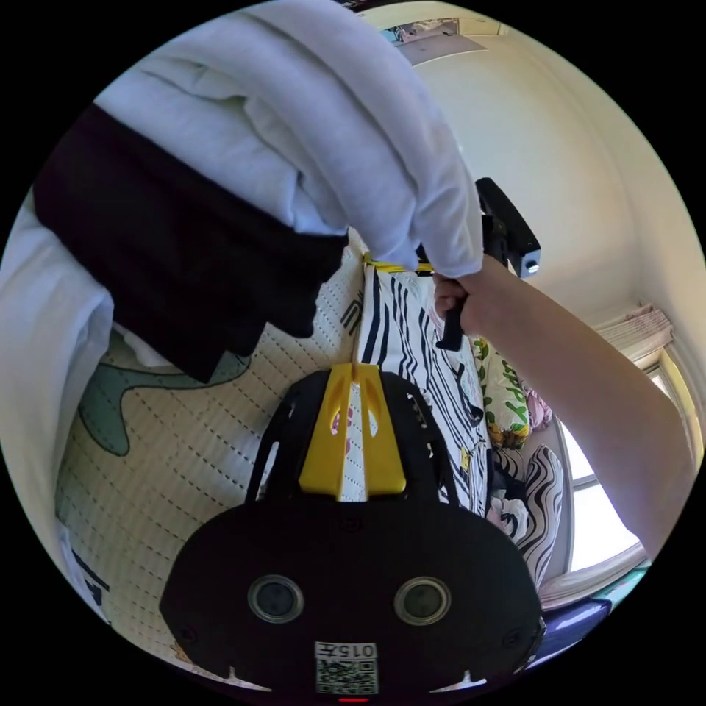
| pixel [463, 450] → pixel [312, 481] length (cm) | 51.2 |
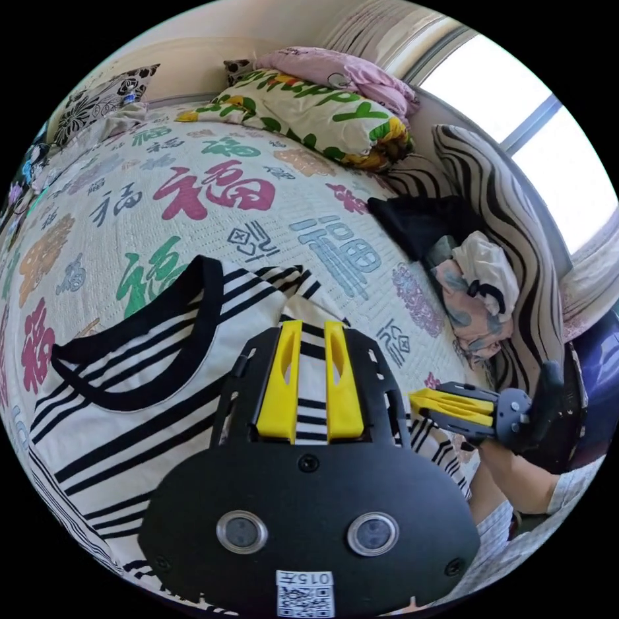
| pixel [193, 181] → pixel [196, 348] length (cm) | 33.7 |
